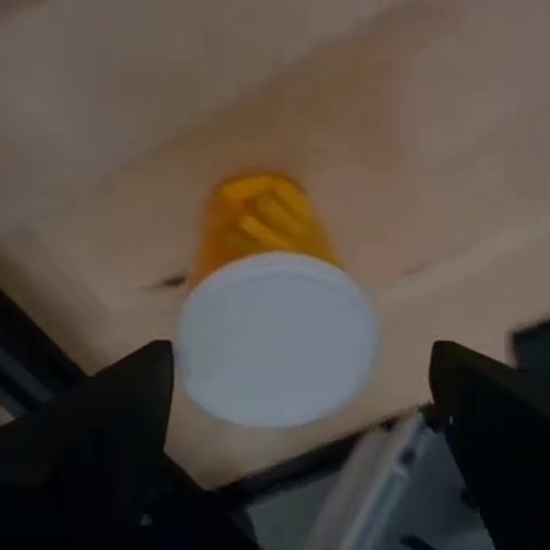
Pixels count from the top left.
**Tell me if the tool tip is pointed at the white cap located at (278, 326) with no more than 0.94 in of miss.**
yes

